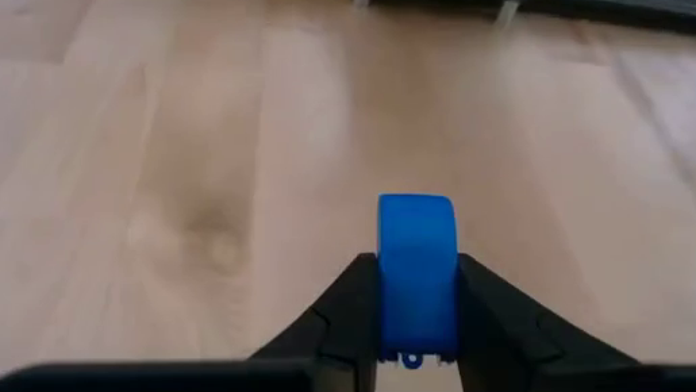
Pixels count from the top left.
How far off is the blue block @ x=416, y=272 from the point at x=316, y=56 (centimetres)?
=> 18.5
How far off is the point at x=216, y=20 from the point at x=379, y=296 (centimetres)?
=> 22.1
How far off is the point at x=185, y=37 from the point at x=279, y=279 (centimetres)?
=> 15.3
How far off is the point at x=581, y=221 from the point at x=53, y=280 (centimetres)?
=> 21.5
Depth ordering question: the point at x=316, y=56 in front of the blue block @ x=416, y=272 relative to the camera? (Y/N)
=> N
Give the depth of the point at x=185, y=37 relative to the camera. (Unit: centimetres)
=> 24.1
